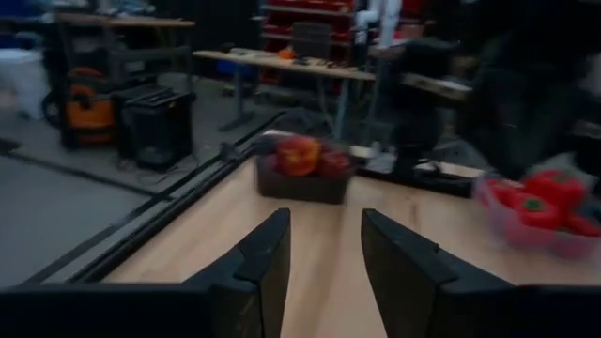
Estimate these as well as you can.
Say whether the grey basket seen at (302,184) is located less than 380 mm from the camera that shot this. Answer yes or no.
No.
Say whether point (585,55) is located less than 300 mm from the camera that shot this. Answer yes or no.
Yes.
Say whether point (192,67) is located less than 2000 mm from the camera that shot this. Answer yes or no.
No.
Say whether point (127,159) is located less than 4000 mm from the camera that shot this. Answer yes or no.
Yes.
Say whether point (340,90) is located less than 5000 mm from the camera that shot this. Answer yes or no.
Yes.
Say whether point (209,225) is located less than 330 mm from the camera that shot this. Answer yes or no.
No.
